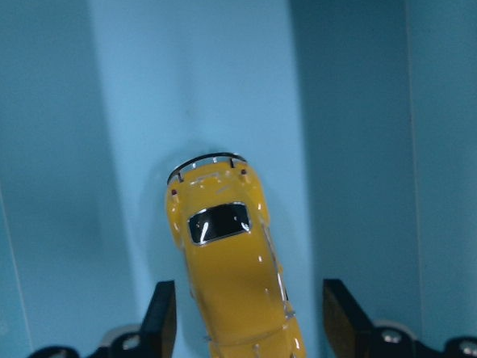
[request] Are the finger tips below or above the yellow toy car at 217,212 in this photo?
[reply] below
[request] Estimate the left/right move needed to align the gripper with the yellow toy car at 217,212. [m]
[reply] left: 0.013 m
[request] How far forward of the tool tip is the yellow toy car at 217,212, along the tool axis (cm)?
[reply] 0.6 cm
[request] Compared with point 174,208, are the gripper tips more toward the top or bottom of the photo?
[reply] bottom
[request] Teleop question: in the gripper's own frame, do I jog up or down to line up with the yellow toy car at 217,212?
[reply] up
